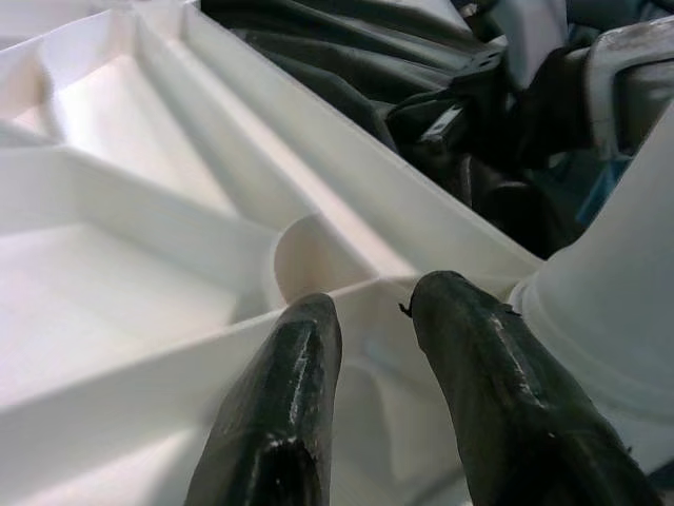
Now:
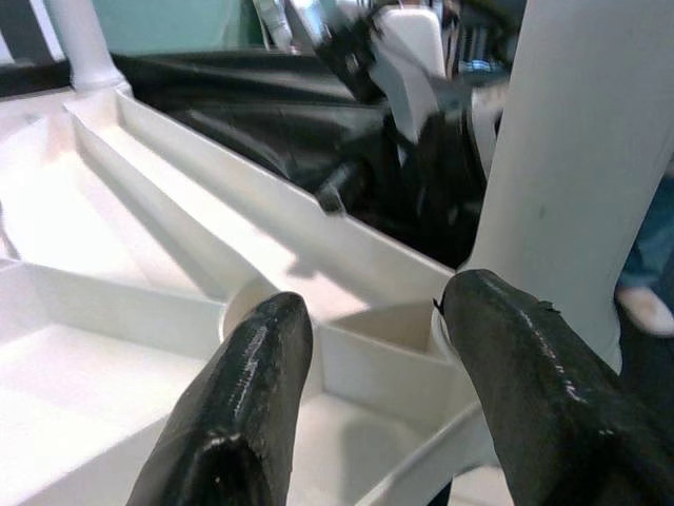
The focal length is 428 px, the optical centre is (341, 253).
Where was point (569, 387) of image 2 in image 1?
on the gripper
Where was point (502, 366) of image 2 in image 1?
on the gripper
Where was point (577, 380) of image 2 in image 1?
on the gripper
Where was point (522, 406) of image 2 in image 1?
on the gripper
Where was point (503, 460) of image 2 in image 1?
on the gripper
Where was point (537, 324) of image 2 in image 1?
on the gripper
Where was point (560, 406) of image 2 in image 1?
on the gripper
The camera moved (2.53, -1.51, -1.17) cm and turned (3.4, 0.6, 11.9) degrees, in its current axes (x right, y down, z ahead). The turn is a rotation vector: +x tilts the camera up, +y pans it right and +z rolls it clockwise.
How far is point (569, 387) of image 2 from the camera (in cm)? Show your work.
Match in image 1: it moves with the camera, so can't triangulate
Depth ≈ 6.1 cm
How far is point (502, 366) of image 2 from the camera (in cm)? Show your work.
Match in image 1: it moves with the camera, so can't triangulate
Depth ≈ 7.5 cm
